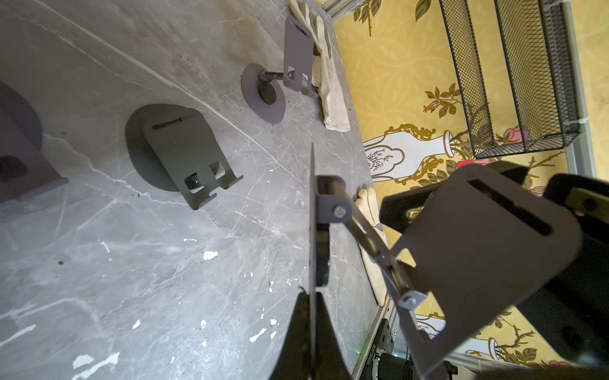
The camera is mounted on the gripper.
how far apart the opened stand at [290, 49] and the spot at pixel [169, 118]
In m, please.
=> 0.161 metres
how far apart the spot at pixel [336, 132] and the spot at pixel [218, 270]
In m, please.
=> 0.362 metres
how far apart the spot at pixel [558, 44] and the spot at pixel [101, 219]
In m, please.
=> 0.683 metres
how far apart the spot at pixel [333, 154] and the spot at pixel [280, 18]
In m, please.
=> 0.259 metres
